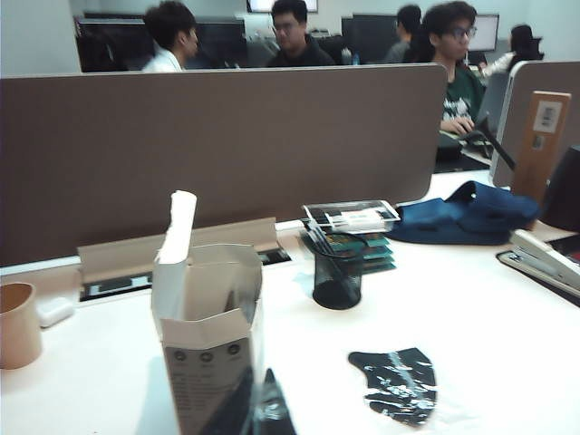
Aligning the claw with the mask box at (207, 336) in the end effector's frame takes 6.7 cm left and 17.1 cm down.
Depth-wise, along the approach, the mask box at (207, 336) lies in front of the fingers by 18.5 cm.
